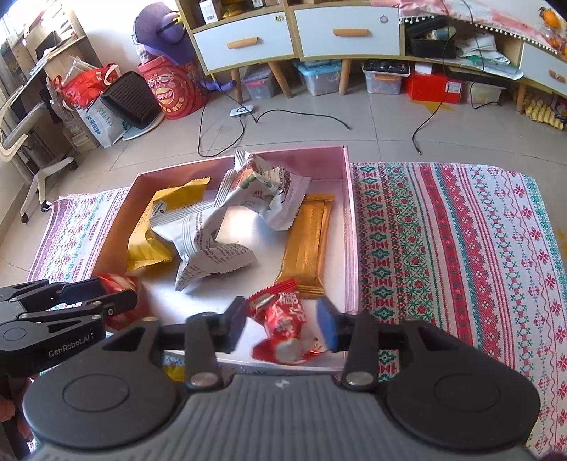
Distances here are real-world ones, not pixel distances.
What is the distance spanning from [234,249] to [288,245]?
0.047m

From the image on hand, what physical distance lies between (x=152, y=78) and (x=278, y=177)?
1.164 meters

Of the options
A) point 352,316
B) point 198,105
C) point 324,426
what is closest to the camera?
point 324,426

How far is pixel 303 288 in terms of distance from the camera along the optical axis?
0.685 feet

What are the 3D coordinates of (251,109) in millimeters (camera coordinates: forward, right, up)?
(1010, -126, 555)

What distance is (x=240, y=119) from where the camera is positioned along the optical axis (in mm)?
990

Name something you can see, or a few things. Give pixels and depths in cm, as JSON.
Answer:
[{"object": "patterned woven mat", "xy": [443, 248], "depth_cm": 20.9}, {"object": "box", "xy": [349, 220], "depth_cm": 20.4}]

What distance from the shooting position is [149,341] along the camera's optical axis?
0.070m

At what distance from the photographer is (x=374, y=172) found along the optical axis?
27.3 centimetres

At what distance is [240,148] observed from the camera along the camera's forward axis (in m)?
0.887

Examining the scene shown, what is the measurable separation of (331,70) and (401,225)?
3.066 feet

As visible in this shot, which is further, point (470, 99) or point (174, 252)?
point (470, 99)

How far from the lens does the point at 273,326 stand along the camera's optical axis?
0.559 feet

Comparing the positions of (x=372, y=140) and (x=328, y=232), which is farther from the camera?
(x=372, y=140)

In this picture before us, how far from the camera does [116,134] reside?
3.950 ft

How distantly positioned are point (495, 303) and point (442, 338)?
168 mm

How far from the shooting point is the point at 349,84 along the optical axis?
0.964 meters

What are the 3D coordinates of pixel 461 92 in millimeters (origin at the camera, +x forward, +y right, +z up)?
(766, 744, 613)
